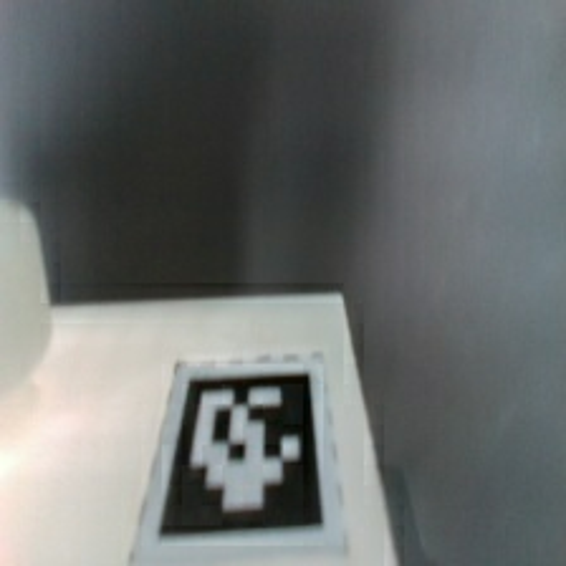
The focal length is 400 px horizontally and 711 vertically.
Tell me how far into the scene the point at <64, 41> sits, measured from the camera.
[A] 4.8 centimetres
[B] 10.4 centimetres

[B]

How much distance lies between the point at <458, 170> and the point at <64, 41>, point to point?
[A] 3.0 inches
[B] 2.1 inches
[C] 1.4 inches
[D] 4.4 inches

[D]

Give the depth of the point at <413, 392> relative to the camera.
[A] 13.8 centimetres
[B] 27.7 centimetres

[A]

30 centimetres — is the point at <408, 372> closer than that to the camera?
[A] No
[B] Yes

[B]

